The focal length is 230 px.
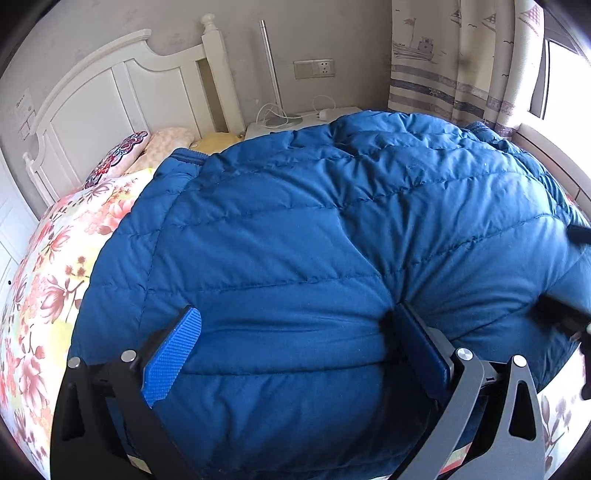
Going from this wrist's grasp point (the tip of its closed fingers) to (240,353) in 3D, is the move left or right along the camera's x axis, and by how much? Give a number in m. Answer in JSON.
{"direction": "left", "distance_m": 0.028}

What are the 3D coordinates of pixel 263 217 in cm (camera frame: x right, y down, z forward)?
(-2.1, -1.7, 14.3)

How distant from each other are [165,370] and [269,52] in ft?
3.342

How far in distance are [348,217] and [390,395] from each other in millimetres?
104

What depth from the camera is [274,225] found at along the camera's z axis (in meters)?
0.139

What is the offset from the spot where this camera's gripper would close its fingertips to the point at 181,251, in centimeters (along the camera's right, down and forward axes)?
(-7.6, -3.0, 0.6)

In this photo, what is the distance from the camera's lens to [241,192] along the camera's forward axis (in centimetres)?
16.0

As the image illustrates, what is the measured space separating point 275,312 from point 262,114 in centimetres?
101.4

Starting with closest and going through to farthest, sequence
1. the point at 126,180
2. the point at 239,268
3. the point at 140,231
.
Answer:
the point at 239,268 → the point at 140,231 → the point at 126,180

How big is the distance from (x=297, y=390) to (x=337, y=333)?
0.034 metres

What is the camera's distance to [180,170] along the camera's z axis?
0.217 meters

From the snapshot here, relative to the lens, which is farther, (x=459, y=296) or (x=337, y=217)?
(x=337, y=217)

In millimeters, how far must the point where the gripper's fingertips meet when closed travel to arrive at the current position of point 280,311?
21

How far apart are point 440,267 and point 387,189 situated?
2.42 inches

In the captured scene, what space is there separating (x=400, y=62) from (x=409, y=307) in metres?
0.869

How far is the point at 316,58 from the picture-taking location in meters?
0.733

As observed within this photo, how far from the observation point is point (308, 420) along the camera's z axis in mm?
78

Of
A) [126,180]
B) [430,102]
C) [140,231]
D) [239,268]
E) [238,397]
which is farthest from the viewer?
[430,102]

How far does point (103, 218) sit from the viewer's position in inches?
9.64

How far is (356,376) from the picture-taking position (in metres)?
0.091

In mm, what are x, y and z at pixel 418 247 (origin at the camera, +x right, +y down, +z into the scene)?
(70, 2, 119)

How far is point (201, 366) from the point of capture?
9.6 cm

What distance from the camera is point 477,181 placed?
5.08 inches

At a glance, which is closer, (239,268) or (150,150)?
(239,268)

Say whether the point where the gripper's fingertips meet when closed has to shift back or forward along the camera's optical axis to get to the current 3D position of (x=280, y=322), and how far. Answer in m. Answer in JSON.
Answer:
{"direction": "back", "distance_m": 0.021}

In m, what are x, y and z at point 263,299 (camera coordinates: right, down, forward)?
(-0.018, 0.029, 0.117)

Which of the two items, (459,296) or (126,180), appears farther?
(126,180)
